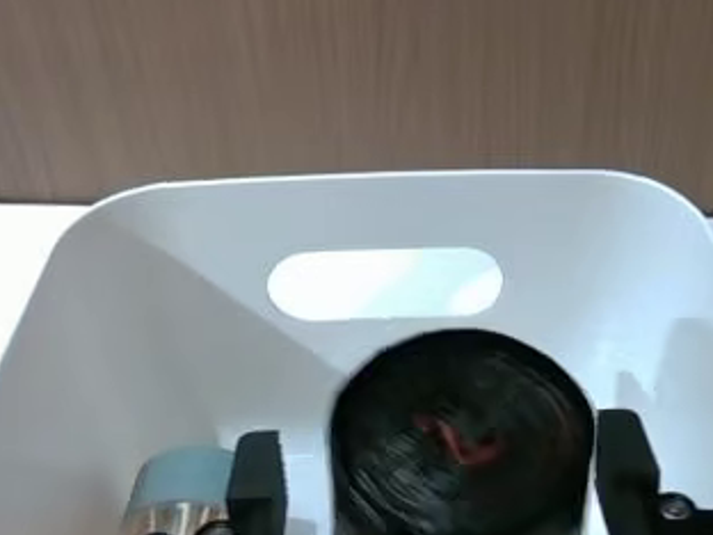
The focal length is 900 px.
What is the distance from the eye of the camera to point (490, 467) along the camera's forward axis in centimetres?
14.1

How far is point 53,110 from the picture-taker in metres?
0.449

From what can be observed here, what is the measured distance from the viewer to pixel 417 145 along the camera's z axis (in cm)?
44.1

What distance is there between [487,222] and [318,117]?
165 millimetres

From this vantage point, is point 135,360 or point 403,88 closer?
point 135,360

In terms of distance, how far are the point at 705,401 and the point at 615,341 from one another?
5.1 centimetres

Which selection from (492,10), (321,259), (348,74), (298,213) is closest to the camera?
(298,213)

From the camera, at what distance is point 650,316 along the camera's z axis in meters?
0.292

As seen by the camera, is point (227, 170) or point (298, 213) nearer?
point (298, 213)

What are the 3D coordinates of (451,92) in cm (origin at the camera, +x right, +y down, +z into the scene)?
(4.5, -8.3, 41.8)

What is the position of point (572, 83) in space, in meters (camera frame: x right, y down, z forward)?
(0.101, -0.086, 0.408)

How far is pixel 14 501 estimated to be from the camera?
0.781ft

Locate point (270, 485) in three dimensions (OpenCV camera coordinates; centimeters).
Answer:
(-1.4, 3.6, 15.5)

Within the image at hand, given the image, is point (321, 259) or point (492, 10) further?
point (492, 10)

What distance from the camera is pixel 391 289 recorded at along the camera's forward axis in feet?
1.031

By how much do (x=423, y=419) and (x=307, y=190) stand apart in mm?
154

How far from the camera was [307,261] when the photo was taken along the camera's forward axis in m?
0.316

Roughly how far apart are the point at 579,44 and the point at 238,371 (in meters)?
0.207

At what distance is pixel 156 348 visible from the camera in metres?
0.315

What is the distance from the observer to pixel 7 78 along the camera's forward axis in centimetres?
43.9

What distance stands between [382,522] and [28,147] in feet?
1.258

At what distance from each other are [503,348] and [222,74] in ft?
0.997

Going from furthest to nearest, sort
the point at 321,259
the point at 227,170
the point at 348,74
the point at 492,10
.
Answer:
the point at 227,170 → the point at 348,74 → the point at 492,10 → the point at 321,259
